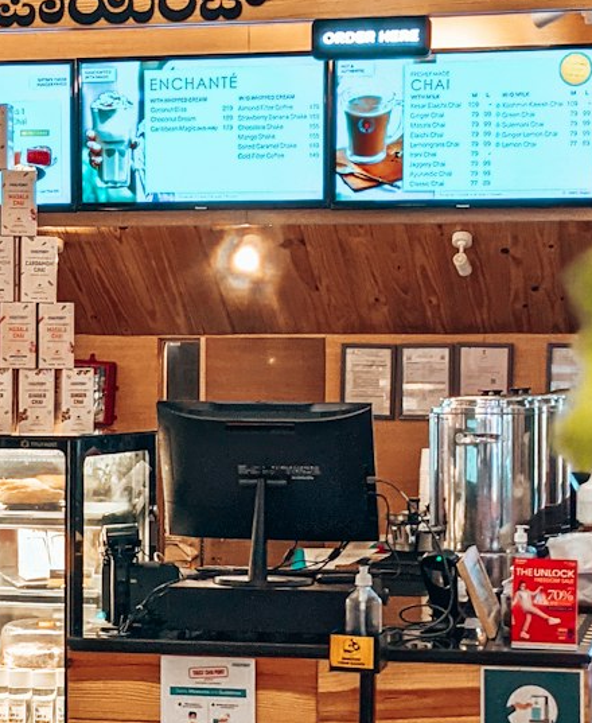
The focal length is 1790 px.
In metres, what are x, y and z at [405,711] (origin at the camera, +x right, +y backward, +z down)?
(0.27, -4.45, 0.87)

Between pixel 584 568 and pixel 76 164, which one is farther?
pixel 76 164

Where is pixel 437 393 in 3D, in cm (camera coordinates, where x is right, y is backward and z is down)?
(60, -763, 14)

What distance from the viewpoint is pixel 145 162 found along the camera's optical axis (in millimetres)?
6788

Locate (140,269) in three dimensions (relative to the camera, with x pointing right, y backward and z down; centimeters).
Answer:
(-65, -748, -38)

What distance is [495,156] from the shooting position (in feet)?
21.9

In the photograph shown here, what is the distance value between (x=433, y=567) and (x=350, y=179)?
84.4 inches

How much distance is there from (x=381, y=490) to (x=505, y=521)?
2.17m

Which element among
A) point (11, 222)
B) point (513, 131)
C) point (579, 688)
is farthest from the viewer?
point (513, 131)

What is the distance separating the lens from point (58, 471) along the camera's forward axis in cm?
480

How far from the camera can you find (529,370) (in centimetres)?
757

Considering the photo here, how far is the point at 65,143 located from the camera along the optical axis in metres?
6.81

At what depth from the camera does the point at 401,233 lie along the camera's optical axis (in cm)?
708

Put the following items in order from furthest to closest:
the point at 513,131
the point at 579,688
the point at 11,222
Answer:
the point at 513,131 → the point at 11,222 → the point at 579,688

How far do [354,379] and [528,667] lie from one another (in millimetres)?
3384

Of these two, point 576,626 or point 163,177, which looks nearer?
point 576,626

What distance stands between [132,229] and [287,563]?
2.12m

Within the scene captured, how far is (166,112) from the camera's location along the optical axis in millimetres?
6758

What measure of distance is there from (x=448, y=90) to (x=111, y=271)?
1.66 metres

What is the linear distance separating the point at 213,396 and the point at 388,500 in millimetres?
915

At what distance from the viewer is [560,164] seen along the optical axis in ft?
21.8

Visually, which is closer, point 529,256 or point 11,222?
point 11,222

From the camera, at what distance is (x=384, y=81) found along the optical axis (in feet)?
22.1
